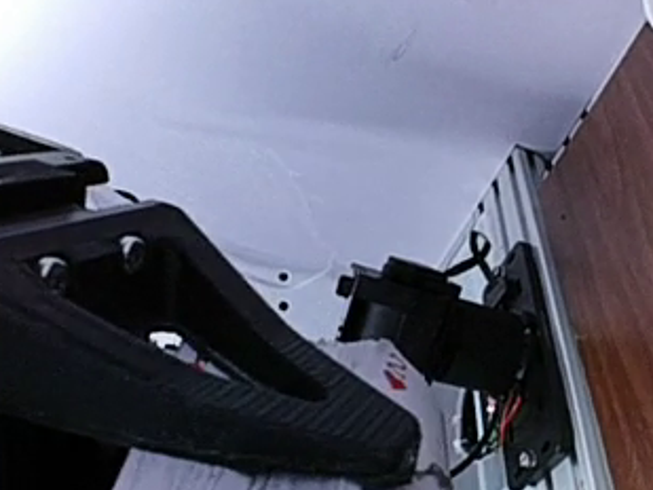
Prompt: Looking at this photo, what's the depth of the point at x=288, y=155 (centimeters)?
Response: 67.9cm

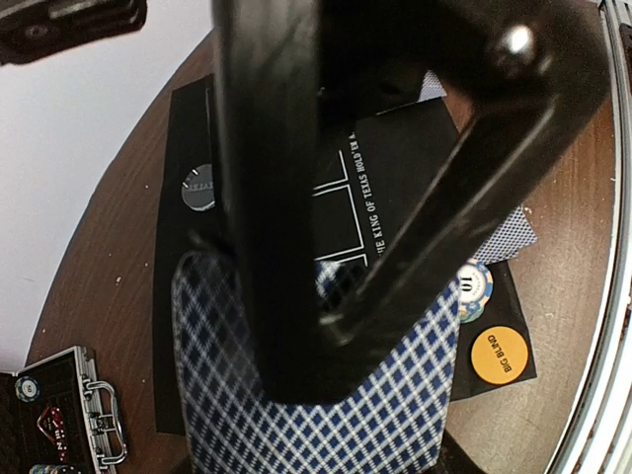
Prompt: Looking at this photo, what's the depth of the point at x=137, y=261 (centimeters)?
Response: 38.3cm

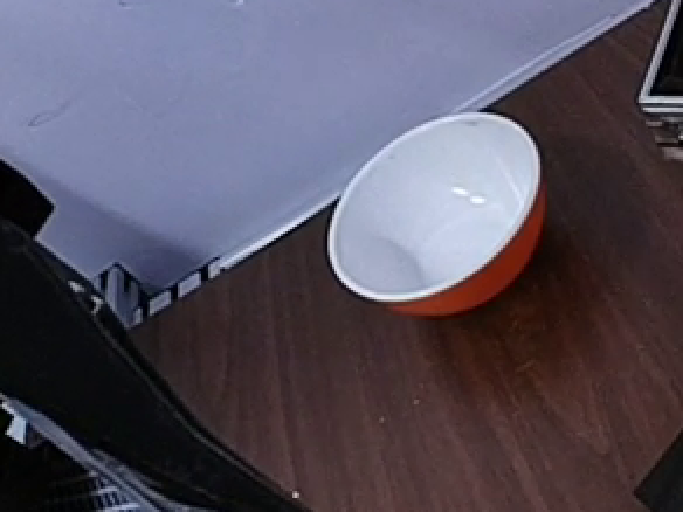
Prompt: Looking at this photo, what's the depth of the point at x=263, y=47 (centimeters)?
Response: 52.6cm

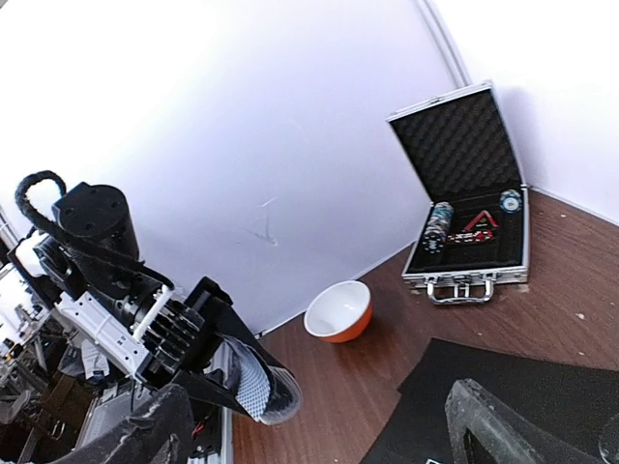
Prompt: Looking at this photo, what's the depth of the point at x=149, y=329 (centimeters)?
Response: 15.8cm

